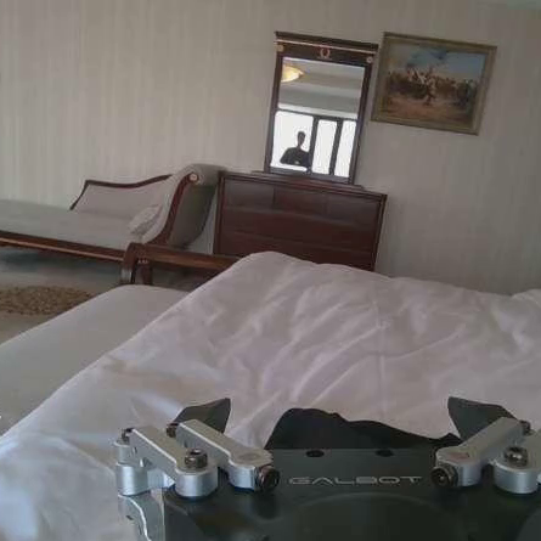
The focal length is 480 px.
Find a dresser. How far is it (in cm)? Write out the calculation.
Pixel: (319, 221)
Edges: (216, 211), (379, 227)
Span in pixels = √((379 − 216)² + (227 − 211)²) = 164 px
True span ≈ 111.5 cm
Distance from the camera = focal length × true span / span in pixels = 480 × 111.5 / 164 = 326.3 cm
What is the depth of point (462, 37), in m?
3.310
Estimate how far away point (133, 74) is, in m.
3.530
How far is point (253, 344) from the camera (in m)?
0.931
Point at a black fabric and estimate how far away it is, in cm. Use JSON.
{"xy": [303, 428], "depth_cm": 60.0}
